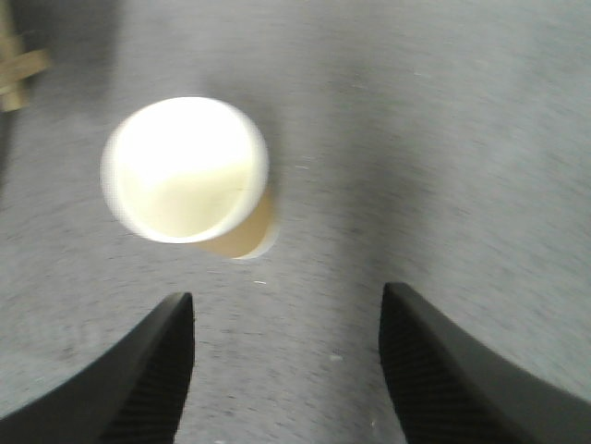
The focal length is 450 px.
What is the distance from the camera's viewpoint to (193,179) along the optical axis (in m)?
0.283

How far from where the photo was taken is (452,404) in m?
0.076

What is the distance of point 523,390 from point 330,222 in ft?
0.994

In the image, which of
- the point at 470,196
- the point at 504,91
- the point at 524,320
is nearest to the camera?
the point at 524,320

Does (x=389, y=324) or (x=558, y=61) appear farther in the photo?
(x=558, y=61)

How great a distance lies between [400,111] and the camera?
39.6cm

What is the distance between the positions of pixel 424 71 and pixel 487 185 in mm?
116

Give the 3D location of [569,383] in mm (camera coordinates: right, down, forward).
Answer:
(195, 126, 313)

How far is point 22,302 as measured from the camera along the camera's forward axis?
1.280ft

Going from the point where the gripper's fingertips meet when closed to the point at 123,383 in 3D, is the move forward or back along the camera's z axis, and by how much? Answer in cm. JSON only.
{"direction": "back", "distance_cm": 4.6}

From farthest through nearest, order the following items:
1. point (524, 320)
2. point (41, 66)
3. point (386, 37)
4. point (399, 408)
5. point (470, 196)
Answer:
point (41, 66)
point (386, 37)
point (470, 196)
point (524, 320)
point (399, 408)

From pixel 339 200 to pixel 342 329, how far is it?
0.341ft

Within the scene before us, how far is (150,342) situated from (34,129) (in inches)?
16.98

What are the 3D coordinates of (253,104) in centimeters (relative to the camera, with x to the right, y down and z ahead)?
(-3.0, -9.0, 42.1)

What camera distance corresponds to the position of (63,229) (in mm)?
406

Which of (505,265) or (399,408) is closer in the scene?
(399,408)

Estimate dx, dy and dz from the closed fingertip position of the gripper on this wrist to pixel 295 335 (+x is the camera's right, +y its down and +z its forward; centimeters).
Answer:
(0.7, 7.3, 22.8)

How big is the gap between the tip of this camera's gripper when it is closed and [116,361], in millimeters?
49

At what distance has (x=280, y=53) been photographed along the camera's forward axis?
0.435 m

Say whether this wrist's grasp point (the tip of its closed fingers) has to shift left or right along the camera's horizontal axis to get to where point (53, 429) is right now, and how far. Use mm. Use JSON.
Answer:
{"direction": "left", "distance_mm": 31}

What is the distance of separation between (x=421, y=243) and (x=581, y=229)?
11.7cm

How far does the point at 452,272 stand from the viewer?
1.140ft

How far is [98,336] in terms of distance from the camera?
0.371 meters

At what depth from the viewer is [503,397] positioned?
0.069 meters

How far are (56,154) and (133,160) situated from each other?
19.2cm

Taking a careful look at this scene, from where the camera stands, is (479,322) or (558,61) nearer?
(479,322)

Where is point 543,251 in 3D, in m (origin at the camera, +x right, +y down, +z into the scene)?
(0.193, 0.038, 0.343)
